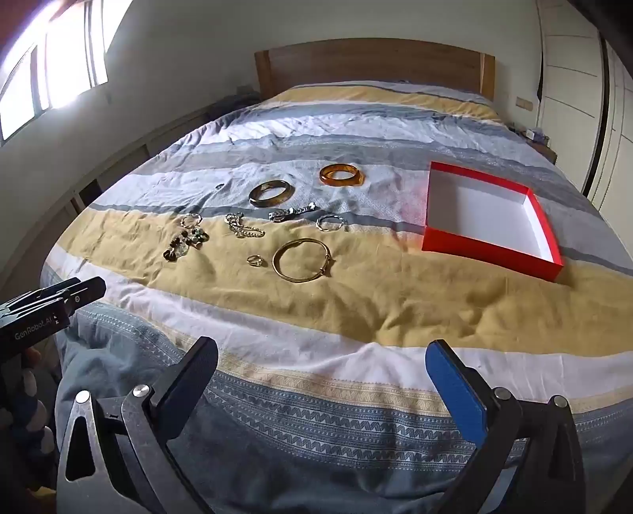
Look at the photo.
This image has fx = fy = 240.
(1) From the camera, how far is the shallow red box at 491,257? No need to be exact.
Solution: approximately 9in
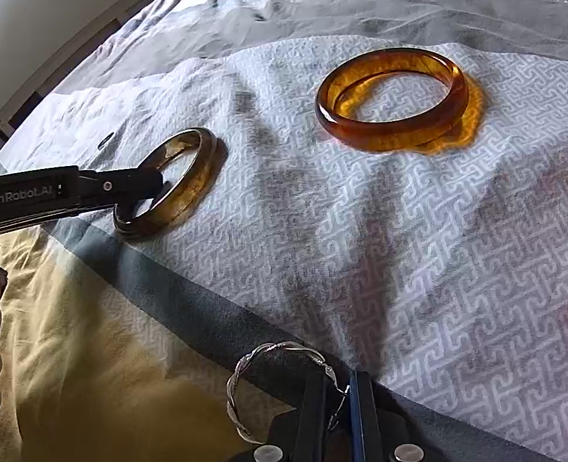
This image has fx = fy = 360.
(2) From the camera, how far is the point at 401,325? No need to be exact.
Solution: approximately 4in
